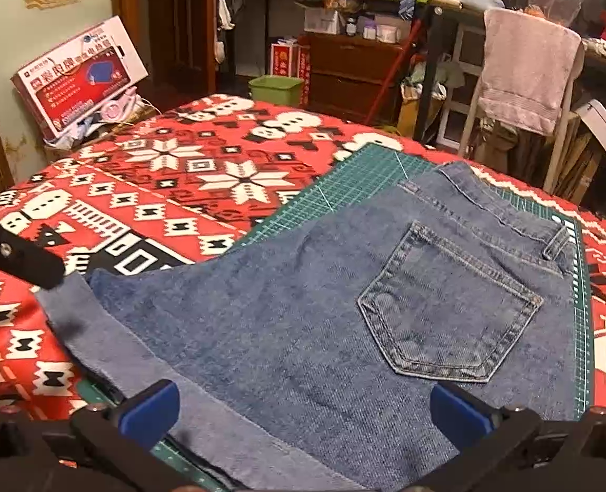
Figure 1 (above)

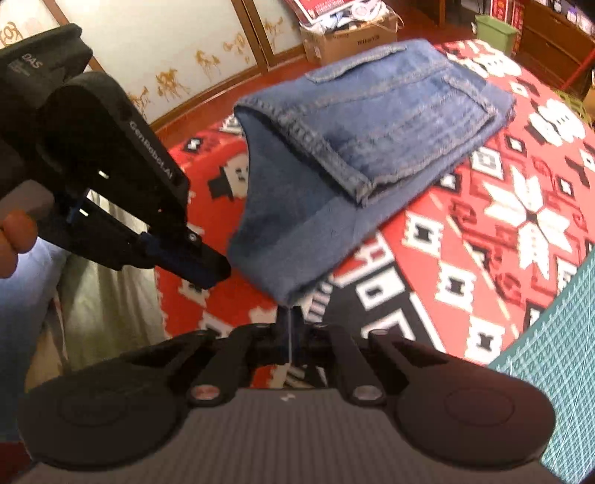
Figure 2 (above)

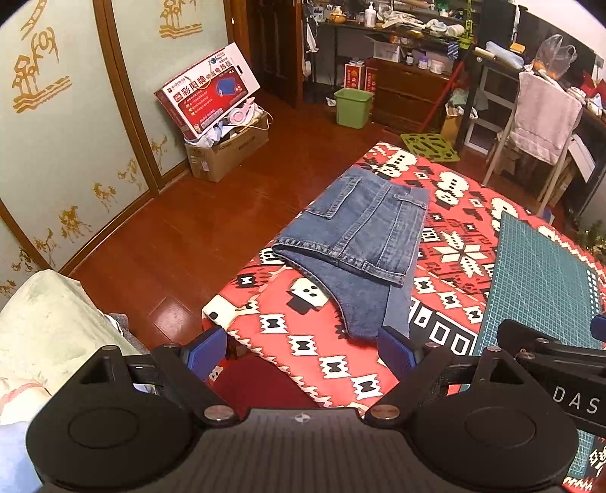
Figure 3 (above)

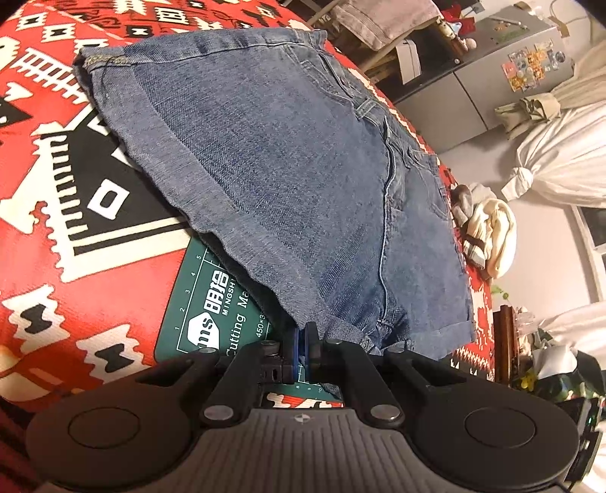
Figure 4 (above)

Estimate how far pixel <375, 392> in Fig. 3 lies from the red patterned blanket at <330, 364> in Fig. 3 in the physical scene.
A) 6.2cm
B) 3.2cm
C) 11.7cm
A) 6.2cm
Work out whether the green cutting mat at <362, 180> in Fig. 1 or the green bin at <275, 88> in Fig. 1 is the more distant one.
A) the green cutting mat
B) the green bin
B) the green bin
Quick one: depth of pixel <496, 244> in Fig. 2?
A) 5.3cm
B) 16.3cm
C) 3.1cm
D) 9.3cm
B) 16.3cm
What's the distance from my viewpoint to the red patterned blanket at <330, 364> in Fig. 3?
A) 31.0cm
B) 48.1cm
A) 31.0cm
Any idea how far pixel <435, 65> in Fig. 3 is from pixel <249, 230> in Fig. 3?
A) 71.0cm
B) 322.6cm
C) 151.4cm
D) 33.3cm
C) 151.4cm
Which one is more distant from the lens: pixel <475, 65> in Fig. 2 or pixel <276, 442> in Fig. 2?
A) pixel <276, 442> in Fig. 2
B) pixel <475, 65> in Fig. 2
B) pixel <475, 65> in Fig. 2
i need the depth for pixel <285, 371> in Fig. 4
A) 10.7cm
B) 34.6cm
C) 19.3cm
A) 10.7cm
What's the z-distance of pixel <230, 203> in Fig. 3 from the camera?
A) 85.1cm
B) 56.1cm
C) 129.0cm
C) 129.0cm
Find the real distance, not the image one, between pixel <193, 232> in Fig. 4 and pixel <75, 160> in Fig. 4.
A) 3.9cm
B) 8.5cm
B) 8.5cm
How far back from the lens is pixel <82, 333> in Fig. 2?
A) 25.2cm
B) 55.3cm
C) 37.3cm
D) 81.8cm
A) 25.2cm
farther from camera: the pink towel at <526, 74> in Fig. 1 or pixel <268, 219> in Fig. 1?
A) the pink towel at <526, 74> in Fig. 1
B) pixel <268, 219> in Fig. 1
A) the pink towel at <526, 74> in Fig. 1
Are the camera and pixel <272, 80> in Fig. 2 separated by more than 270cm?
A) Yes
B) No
B) No
